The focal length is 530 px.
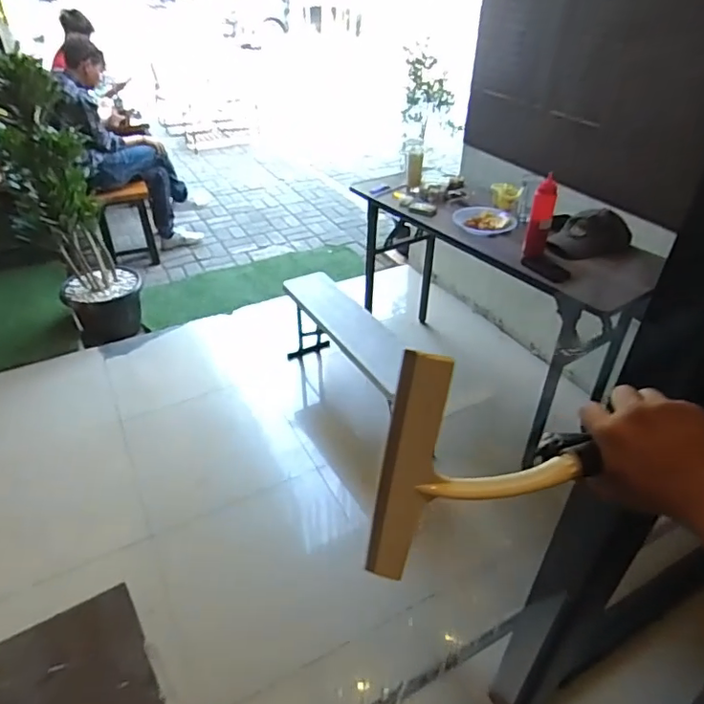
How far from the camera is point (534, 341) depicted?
2.449m

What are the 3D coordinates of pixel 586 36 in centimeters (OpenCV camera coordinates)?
(89.8, -120.6, 204.1)

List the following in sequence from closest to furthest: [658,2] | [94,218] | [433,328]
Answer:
[658,2]
[94,218]
[433,328]

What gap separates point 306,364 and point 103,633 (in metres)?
1.290

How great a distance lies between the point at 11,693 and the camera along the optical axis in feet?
4.161

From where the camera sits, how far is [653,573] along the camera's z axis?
118.7 centimetres

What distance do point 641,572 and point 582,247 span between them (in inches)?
36.93

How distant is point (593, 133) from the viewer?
2156 mm

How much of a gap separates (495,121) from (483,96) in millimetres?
137

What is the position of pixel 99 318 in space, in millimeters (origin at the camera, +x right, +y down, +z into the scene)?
(-1230, -165, 2594)

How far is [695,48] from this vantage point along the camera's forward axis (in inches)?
66.43

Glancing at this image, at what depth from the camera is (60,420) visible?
6.646 ft

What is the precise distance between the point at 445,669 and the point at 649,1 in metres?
2.138

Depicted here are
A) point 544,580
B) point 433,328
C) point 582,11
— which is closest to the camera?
point 544,580

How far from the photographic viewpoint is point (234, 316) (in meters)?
2.663

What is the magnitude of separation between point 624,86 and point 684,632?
1.817 meters

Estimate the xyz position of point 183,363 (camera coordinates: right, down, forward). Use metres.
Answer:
(-0.744, 0.053, 2.351)

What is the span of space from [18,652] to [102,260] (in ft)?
5.804

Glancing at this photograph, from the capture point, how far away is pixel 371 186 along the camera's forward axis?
209.8 centimetres

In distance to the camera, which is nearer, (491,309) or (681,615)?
(681,615)

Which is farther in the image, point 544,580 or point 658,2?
point 658,2

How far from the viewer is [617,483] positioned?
1.356 feet
